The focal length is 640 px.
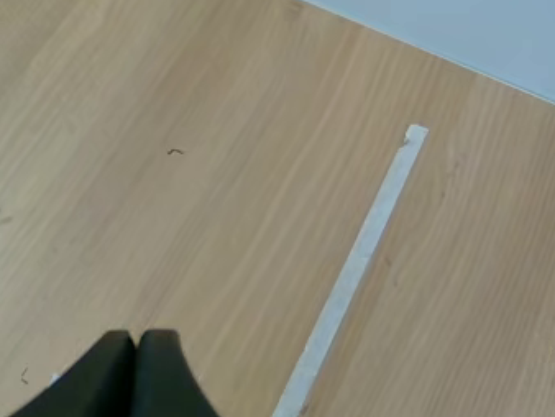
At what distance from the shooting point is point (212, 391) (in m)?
0.338

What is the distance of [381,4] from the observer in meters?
0.420

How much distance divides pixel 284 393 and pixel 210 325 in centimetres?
5.3

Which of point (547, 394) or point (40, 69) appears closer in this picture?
point (547, 394)

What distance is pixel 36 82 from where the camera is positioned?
1.318 feet

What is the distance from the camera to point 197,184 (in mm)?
384

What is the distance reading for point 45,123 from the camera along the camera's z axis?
1.282 feet

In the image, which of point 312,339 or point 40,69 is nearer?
point 312,339

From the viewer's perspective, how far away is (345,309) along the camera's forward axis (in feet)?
1.192

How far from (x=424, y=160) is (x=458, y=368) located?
126 mm

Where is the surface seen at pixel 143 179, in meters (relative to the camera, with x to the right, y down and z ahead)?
(-0.082, -0.018, 0.382)

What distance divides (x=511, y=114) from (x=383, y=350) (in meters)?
0.180

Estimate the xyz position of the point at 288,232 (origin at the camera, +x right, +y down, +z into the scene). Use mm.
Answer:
(5, 14, 378)

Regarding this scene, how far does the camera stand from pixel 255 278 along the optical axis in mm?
365

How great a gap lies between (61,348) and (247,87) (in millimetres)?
199

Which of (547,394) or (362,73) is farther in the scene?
(362,73)

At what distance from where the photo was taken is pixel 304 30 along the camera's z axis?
1.434 ft

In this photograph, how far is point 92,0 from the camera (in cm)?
43.2

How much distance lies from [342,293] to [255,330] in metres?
0.054

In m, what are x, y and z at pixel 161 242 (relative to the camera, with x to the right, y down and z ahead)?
(-0.068, 0.019, 0.368)

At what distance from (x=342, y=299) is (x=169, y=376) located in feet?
0.908
